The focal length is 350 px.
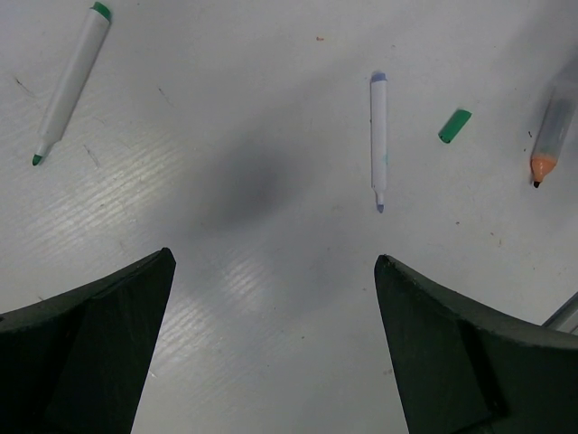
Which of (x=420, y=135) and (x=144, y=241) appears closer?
(x=144, y=241)

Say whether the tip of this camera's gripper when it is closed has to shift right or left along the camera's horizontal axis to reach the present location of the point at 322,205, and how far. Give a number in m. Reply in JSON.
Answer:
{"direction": "right", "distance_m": 0.034}

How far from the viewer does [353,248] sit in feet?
0.983

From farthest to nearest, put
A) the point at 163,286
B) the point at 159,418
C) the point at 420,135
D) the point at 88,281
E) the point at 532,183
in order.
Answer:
1. the point at 532,183
2. the point at 420,135
3. the point at 159,418
4. the point at 88,281
5. the point at 163,286

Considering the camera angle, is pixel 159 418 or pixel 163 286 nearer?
pixel 163 286

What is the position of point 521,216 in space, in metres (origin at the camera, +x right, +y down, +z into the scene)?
(0.231, -0.003, 0.345)

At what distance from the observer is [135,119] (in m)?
0.245

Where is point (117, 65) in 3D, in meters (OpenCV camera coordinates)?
(-0.116, -0.105, 0.238)

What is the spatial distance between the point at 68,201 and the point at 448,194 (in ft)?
1.006

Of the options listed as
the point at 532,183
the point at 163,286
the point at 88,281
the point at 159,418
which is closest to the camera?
the point at 163,286

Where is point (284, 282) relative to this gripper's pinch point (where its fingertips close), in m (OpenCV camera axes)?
(0.004, 0.033, 0.138)

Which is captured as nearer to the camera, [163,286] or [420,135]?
[163,286]

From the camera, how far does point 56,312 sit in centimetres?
8.3

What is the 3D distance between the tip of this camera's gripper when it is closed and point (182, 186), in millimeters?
136

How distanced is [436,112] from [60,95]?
0.289 m

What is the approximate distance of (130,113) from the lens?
0.798 ft

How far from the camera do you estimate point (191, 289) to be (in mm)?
268

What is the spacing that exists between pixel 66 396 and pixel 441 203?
31.0 centimetres

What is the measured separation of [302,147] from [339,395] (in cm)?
21.8

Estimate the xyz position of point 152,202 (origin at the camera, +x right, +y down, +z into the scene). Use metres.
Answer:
(-0.097, -0.012, 0.254)

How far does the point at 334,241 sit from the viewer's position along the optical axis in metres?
0.295

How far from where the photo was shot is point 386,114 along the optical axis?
0.967ft

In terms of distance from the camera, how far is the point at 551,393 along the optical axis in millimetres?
54

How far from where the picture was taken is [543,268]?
0.360m

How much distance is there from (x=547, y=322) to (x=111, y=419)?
1.398 feet

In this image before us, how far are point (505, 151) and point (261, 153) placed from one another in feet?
0.769

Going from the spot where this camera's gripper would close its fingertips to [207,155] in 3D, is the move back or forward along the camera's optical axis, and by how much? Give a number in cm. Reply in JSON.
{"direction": "forward", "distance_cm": 11.1}
